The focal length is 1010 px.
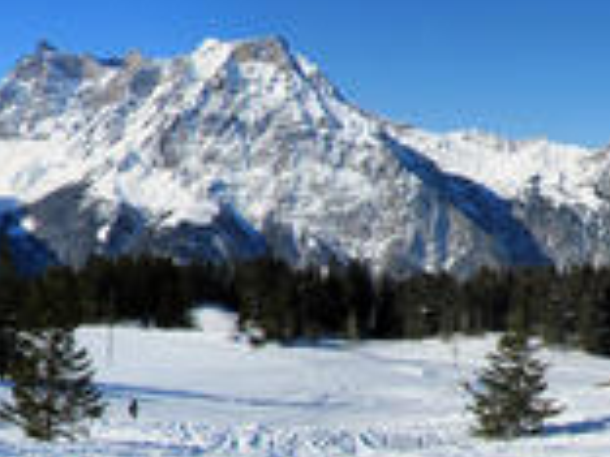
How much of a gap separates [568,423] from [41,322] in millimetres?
27390

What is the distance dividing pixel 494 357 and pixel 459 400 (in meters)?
30.8

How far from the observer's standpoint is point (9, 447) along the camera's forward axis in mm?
20446

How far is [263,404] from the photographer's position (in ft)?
206

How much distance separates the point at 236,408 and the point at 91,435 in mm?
27700

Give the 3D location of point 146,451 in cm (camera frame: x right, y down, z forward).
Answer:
(-372, 514, 2353)

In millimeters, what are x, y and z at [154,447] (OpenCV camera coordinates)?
(-3818, 5437, 25400)

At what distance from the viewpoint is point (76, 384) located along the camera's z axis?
2940cm

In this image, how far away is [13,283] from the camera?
185 feet

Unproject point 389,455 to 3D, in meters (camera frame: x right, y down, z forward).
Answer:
(1.69, 5.57, 27.11)

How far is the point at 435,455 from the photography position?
27.2m

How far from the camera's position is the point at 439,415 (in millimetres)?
55528

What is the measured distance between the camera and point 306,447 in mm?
29699

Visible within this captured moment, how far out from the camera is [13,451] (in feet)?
64.3

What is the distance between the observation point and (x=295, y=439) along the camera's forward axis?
110ft
